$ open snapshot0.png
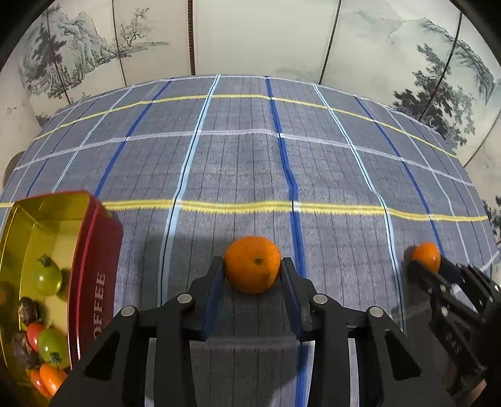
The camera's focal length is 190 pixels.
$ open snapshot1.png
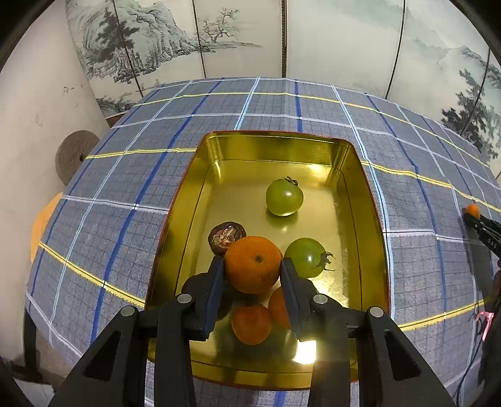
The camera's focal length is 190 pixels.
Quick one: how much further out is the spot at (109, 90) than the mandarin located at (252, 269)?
80.1 cm
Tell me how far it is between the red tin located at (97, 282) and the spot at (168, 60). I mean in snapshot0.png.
82.3 cm
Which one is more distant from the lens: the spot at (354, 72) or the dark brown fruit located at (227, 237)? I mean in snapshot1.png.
The spot at (354, 72)
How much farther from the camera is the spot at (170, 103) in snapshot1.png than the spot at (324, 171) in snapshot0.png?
18.9 cm
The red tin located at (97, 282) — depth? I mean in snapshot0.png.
9.6 cm
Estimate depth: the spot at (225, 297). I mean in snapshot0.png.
12.4 cm
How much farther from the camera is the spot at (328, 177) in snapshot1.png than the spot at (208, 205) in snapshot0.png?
6.4 cm
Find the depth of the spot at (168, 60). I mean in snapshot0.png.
54.0 cm
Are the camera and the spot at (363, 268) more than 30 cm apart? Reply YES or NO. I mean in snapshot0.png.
NO
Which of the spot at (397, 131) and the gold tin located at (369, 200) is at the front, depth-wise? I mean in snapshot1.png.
The gold tin located at (369, 200)
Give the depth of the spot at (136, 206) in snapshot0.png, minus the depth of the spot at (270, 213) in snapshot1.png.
-4.8 cm
